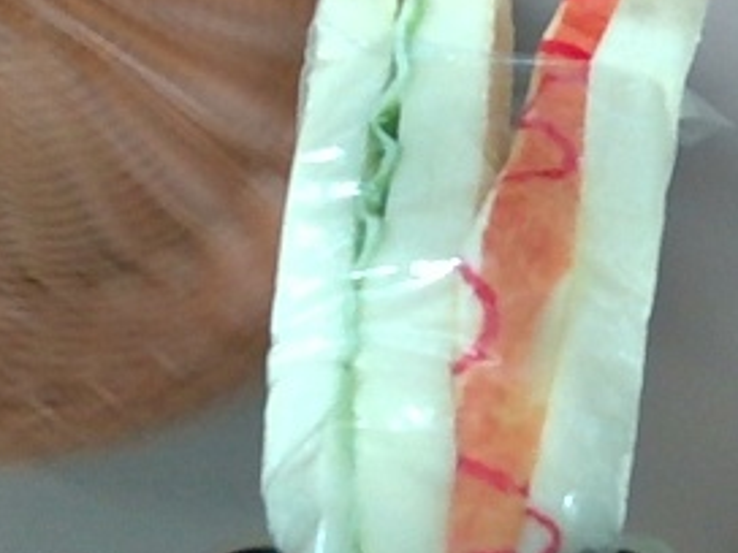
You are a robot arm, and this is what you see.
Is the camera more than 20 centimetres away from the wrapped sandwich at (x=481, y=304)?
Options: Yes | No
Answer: No
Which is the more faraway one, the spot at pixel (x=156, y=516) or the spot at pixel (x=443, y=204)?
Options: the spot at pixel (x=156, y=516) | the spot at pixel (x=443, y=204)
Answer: the spot at pixel (x=156, y=516)
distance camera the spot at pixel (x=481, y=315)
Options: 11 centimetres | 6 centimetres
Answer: 11 centimetres
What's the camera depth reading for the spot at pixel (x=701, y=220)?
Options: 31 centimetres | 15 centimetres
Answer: 31 centimetres
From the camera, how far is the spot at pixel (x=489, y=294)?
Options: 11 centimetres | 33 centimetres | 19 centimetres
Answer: 11 centimetres
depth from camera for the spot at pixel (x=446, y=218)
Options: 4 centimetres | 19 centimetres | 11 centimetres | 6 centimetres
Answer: 11 centimetres
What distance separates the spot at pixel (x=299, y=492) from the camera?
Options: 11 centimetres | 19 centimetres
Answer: 11 centimetres
